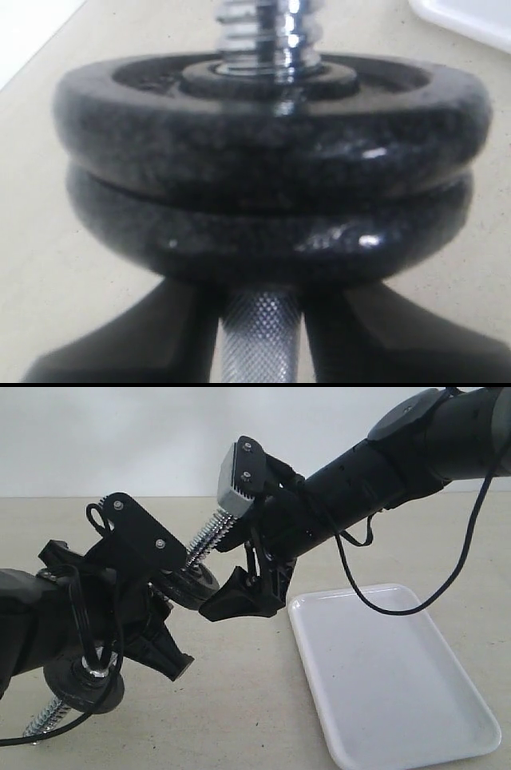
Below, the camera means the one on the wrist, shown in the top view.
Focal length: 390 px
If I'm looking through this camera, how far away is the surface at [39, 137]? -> 17.3 inches
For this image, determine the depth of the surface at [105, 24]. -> 18.4 inches
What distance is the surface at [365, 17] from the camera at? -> 12.6 inches
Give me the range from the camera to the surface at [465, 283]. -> 8.6 inches
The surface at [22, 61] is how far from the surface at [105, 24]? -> 4.1 inches
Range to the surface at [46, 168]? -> 16.2 inches
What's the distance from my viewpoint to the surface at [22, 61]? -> 18.2 inches
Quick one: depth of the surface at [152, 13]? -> 17.3 inches
